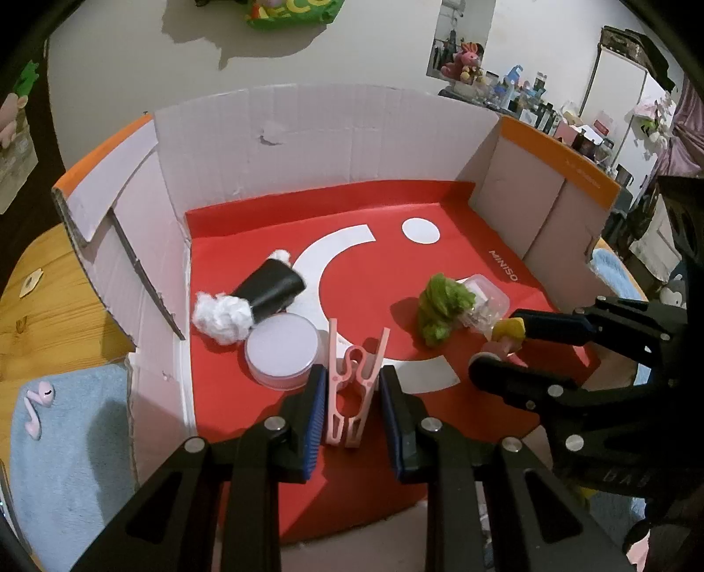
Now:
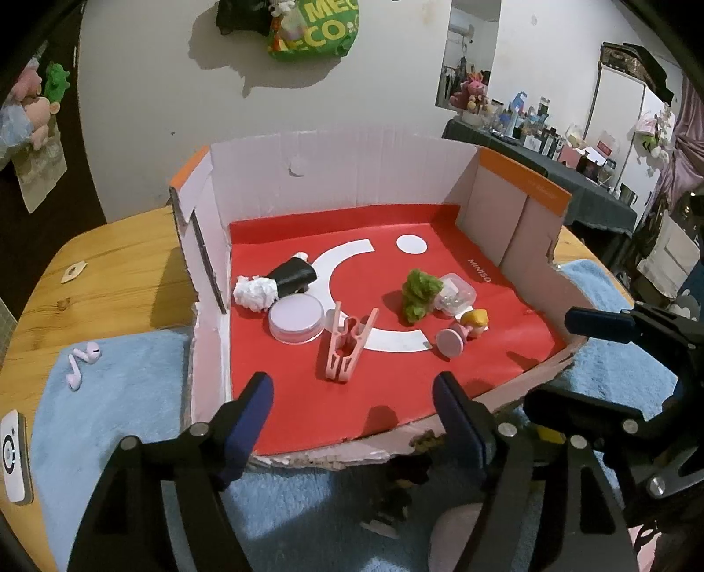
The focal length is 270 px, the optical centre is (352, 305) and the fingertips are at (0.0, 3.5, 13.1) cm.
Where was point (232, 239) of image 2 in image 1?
[192, 232]
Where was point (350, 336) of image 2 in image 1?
[356, 381]
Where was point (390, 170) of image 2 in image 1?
[393, 138]
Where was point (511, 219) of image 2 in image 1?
[543, 205]
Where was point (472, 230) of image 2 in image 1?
[489, 212]
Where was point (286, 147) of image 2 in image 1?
[256, 108]
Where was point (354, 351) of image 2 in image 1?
[364, 404]
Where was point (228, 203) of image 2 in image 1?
[182, 186]
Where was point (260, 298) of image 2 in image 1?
[230, 331]
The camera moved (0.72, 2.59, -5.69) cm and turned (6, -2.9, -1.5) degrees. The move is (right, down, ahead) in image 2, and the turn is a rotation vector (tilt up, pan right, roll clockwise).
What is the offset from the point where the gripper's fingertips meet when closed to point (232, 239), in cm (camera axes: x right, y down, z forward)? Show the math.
In image 1: (192, 232)
Lens distortion: too large to triangulate
Estimated depth ≈ 24.0 cm
Right of the camera ≈ -11.7 cm
Down from the camera ≈ -6.5 cm
Offset = (right, down, depth) - fingertips = (-11.7, -6.5, 24.0) - (0.0, 3.5, 13.1) = (-11.7, -10.0, 10.9) cm
Between the fingers? no
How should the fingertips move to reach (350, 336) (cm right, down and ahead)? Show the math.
In image 1: (356, 381)
Lens distortion: small
Corrected for the turn = (356, 381) rotated by (-6, 2.9, 1.5) degrees = (368, 413)
Disparity in y = 413 - 336 = 77 px
Pixels from centre = 413 - 305 = 108 px
Depth = (focal length · move down - pixels from centre · move ahead) / disparity = (270 · 2.59 - 108 · (-5.69)) / 77 = (699.3 - (-614.52)) / 77 = 1313.82 / 77 = 17.1 cm
Right of the camera = (x - centre x) · depth / focal length = (350 - 352) · 17.1 / 270 = -0.1 cm
Down from the camera = (y - centre y) · depth / focal length = (336 - 305) · 17.1 / 270 = 2.0 cm
Offset = (right, down, depth) - fingertips = (-0.1, 2.0, 17.1) - (0.0, 3.5, 13.1) = (-0.1, -1.5, 4.0) cm
Between the fingers? no
